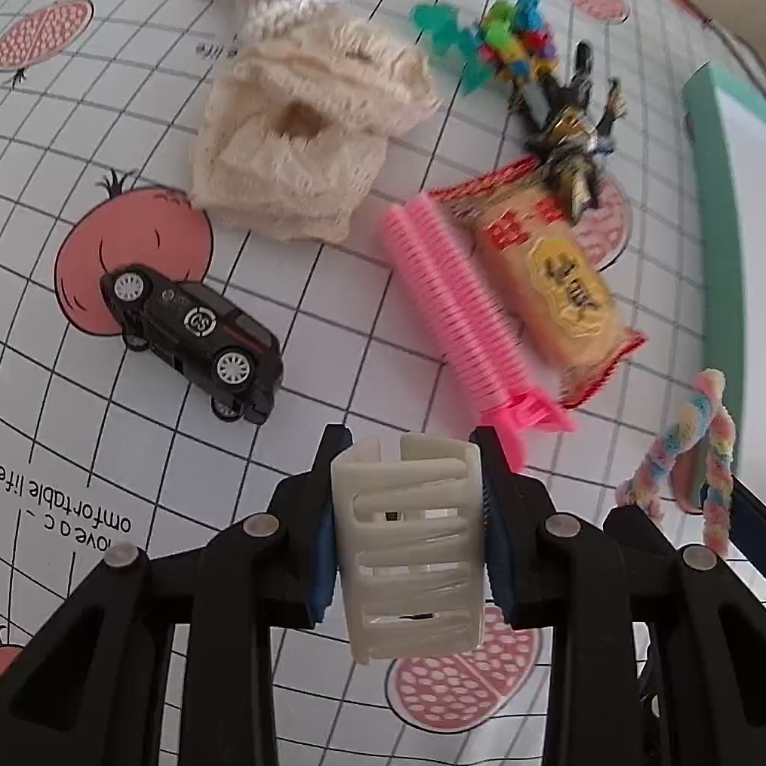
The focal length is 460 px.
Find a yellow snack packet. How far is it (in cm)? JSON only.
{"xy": [550, 286], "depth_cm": 15.9}
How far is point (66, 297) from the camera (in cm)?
14.6
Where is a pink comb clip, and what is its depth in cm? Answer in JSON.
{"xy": [459, 308], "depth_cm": 15.3}
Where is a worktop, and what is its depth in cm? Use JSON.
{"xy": [29, 330], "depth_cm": 13.9}
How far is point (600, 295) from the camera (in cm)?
16.2
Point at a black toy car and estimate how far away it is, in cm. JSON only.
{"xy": [191, 330], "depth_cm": 12.5}
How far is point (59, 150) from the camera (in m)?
0.156
